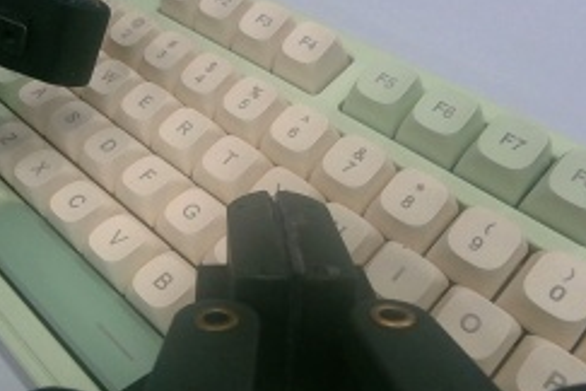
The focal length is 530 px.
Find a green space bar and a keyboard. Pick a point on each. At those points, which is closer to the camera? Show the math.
Green space bar: pixel (109, 339), depth ≈ 12.5 cm
Keyboard: pixel (61, 187), depth ≈ 15.1 cm
Depths: 12.5 < 15.1
Closer to the camera: green space bar
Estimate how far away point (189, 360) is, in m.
0.07
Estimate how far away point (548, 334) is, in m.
0.11
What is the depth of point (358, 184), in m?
0.14
